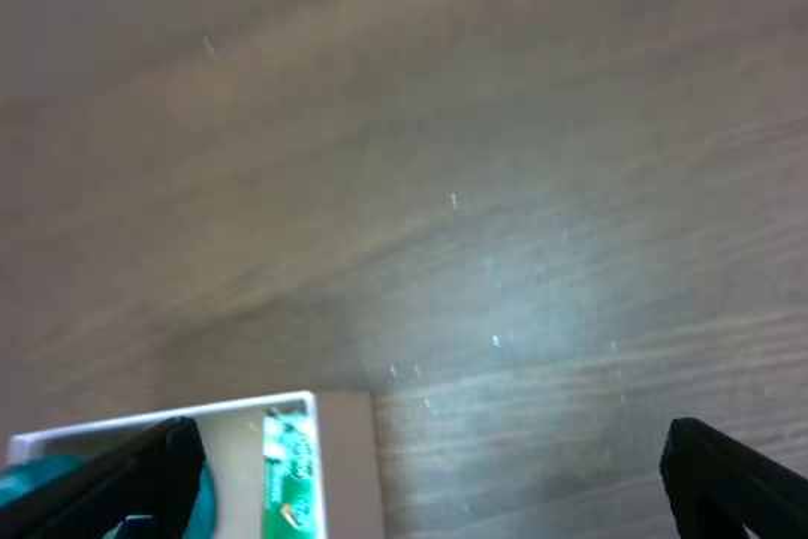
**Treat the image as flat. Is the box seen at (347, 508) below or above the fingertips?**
below

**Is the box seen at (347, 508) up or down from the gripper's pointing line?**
down

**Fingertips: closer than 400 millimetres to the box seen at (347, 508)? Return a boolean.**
true

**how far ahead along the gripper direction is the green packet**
176 millimetres

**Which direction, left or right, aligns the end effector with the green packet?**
left

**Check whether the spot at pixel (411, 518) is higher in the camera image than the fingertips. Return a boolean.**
false

